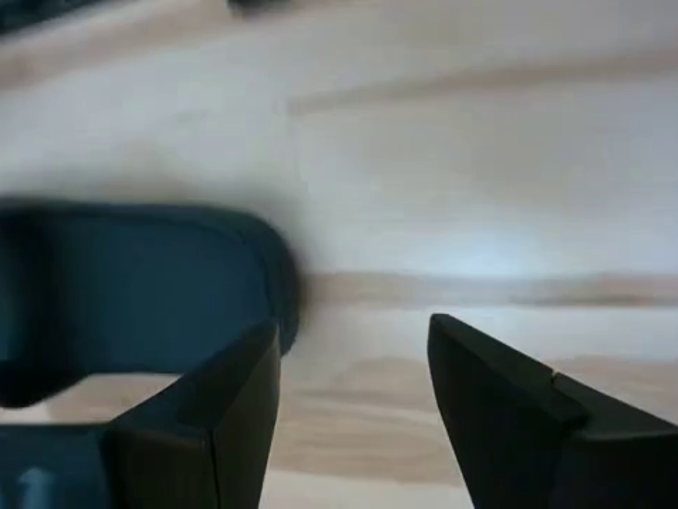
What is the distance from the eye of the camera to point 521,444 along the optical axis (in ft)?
0.226

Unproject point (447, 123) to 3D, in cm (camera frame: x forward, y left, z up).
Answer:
(17.5, -4.0, 4.9)

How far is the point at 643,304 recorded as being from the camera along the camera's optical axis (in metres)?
0.170

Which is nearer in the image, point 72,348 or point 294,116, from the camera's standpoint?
point 294,116

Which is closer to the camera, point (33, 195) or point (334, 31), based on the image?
point (334, 31)

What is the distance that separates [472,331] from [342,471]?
164mm

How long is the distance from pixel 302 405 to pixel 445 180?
128 millimetres

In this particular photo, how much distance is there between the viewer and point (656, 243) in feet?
0.539

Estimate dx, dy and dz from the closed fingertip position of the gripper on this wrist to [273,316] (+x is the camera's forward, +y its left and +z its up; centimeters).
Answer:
(7.7, 3.2, -0.5)

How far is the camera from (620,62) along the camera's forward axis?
154 millimetres

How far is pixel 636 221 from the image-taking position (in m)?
0.164

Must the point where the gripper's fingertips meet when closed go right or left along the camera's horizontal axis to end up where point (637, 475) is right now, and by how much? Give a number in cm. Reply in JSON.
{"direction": "right", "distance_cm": 2.6}

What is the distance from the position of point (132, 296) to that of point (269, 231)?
8.9cm

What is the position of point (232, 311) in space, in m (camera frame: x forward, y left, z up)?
(0.217, 0.052, -0.027)

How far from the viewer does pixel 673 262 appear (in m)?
0.164

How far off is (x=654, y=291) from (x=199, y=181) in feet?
0.623

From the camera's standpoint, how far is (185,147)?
0.689 feet

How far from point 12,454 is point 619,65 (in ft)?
0.610

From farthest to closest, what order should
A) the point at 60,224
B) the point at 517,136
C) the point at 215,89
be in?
1. the point at 60,224
2. the point at 215,89
3. the point at 517,136

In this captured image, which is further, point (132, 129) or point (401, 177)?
point (132, 129)

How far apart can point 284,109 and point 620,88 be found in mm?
122

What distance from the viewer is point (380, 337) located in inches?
8.05

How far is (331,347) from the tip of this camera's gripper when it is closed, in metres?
0.106

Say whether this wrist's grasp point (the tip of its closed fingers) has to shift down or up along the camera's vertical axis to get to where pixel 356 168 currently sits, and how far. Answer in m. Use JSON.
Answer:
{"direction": "up", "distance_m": 0.055}

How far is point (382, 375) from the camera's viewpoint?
0.209m

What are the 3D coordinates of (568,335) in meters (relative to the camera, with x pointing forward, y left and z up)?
(0.180, -0.088, -0.031)

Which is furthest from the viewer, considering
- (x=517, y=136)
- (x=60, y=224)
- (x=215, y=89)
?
(x=60, y=224)
